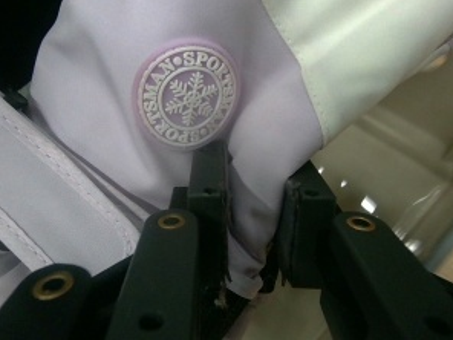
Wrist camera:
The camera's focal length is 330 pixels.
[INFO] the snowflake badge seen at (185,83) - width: 3 centimeters
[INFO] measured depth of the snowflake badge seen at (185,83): 8 centimeters
